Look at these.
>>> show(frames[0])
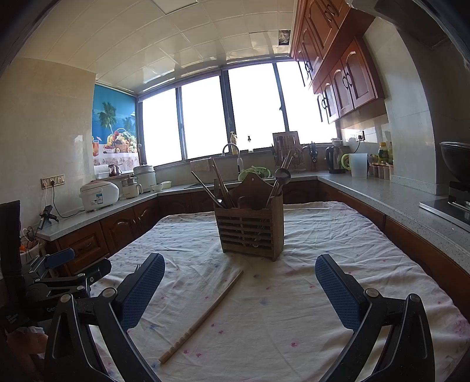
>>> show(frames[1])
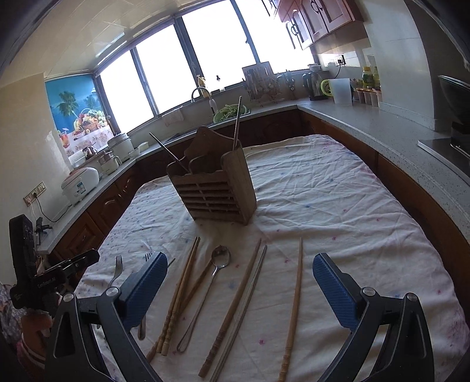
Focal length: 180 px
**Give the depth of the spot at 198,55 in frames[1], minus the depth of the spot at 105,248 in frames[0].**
0.534 meters

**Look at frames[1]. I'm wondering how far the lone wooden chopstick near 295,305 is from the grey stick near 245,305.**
0.064 meters

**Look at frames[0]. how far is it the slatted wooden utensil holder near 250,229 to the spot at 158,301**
0.238 meters

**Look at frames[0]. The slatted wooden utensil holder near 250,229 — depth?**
0.387 meters

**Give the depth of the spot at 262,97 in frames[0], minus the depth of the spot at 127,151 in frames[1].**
0.348 meters

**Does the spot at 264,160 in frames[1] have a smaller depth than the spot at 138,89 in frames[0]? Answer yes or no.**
yes

